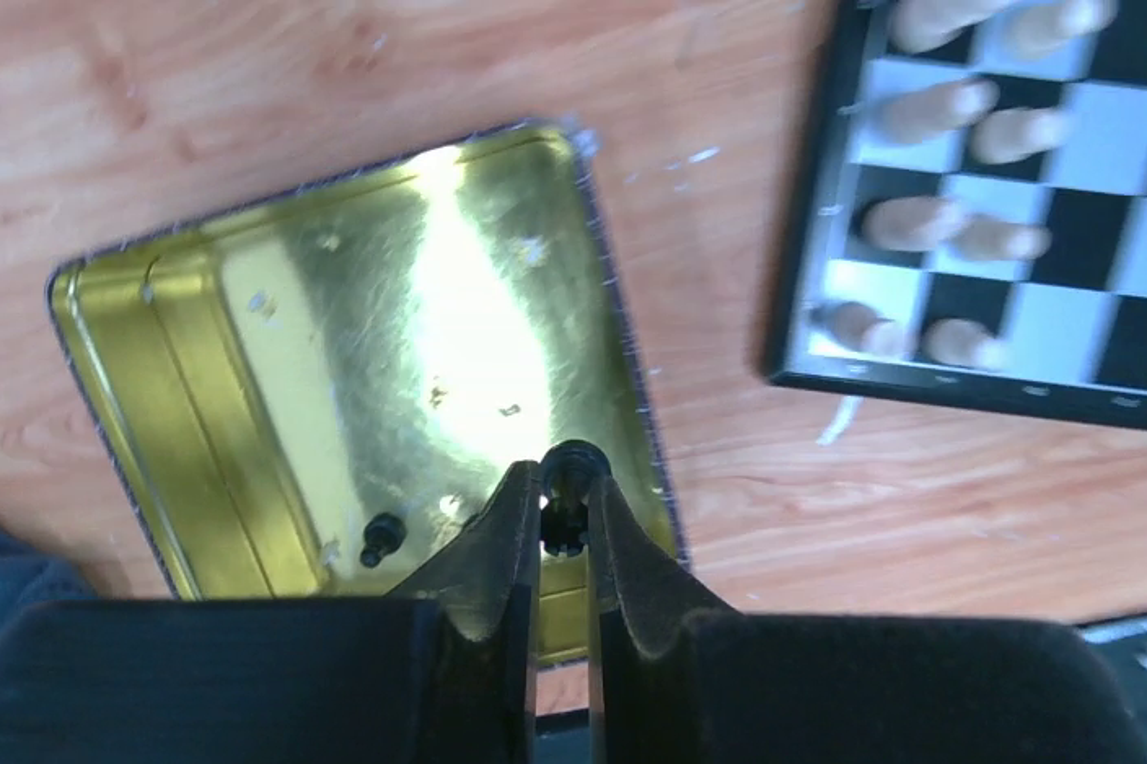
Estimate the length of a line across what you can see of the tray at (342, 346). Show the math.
Physical span ~ 17.7 cm
Opposite edges: (120, 471), (628, 335)
Apparent span = sqrt((628 - 120)**2 + (471 - 335)**2) = 526 px
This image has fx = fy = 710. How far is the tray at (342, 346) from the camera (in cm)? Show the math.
Depth = focal length * physical span / apparent span = 710 * 17.7 / 526 = 23.9 cm
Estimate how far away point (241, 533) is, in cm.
28.3
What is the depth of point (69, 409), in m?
0.28
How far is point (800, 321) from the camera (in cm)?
24.2
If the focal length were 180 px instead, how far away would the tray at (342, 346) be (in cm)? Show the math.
Depth = focal length * physical span / apparent span = 180 * 17.7 / 526 = 6.1 cm
